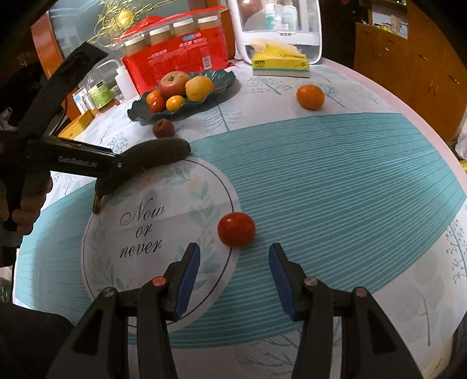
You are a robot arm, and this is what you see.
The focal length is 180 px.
Which side edge of the frame is the banana farthest from: right or left? right
If I want to set a napkin beside the banana on the side away from the small tomato located at (236, 229), which side of the banana is that in the image, left or right? left
